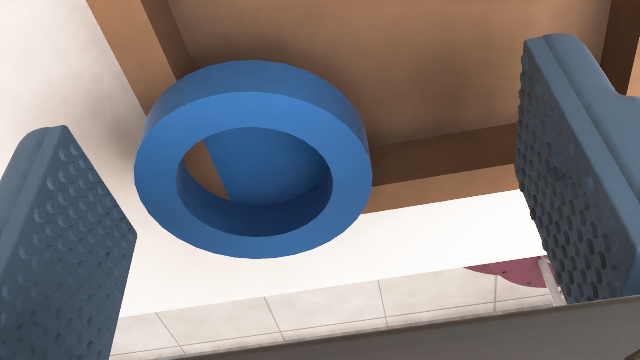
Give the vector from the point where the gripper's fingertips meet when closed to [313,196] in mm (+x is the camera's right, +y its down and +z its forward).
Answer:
(2, 11, 16)

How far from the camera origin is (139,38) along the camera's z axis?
117mm

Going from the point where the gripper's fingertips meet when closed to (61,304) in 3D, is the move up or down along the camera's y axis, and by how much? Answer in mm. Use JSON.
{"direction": "down", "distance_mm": 31}

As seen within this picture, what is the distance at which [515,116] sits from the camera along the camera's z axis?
0.510 feet

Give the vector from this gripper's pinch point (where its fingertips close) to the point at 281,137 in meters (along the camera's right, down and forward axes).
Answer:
(-0.006, -0.003, 0.006)

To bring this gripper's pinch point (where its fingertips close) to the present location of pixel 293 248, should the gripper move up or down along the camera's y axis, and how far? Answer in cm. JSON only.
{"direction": "down", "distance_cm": 2.5}

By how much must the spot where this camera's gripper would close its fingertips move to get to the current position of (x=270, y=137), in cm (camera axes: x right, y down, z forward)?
(-0.8, -0.3, 0.6)

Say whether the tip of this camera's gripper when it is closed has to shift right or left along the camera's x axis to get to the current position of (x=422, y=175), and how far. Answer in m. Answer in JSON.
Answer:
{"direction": "right", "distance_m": 0.030}

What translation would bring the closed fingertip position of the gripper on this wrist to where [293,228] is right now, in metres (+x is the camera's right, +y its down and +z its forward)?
(-0.003, 0.019, 0.014)

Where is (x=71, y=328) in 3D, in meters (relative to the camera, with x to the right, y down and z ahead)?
(-0.048, 0.028, 0.111)

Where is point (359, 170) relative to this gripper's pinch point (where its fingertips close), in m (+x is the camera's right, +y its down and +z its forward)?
(0.012, 0.005, 0.000)

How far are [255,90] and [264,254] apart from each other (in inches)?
2.05

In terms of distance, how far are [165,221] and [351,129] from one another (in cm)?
5.2

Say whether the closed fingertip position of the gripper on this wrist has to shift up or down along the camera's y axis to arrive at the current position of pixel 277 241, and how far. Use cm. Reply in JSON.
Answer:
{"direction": "down", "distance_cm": 2.3}

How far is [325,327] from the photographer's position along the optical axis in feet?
5.387

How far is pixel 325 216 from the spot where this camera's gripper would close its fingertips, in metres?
0.020

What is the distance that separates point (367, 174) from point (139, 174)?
51mm

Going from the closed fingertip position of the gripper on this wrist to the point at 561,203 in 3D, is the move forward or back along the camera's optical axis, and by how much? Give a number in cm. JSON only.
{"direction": "back", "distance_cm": 2.8}

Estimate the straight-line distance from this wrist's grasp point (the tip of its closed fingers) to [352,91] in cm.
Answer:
2.5

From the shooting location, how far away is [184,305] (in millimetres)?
218
